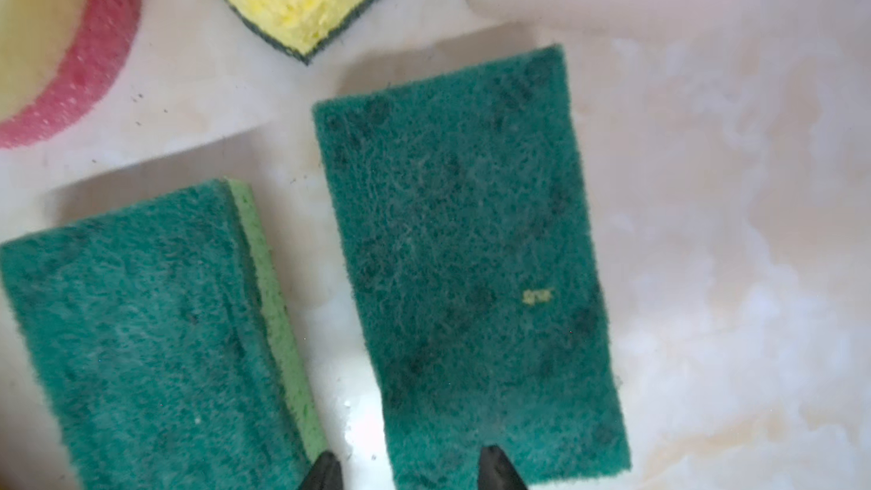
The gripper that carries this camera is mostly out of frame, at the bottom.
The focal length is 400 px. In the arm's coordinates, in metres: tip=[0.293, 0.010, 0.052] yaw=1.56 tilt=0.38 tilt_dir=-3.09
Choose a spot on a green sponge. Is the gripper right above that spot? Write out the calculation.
Green sponge: pixel (450, 154)
Spot straight below the gripper: (414, 437)
Error right in the image ≈ 0.009 m
Error up in the image ≈ 0.072 m
Image right, in the arm's axes = (cos(yaw), sin(yaw)) = (cos(1.56), sin(1.56)) = (0.011, 1.000)
Image up, in the arm's axes = (-sin(yaw), cos(yaw)) = (-1.000, 0.011)
Move = error right × image right + error up × image up = 0.009 × (0.011, 1.000) + 0.072 × (-1.000, 0.011) = (-0.072, 0.010) m
New position = tip + move = (0.293, 0.010) + (-0.072, 0.010) = (0.221, 0.020) m
Distance to move = √((-0.072)² + 0.010²) = 0.073 m
Lined up (within 0.02 m)? 0.073 ≥ 0.02, so no
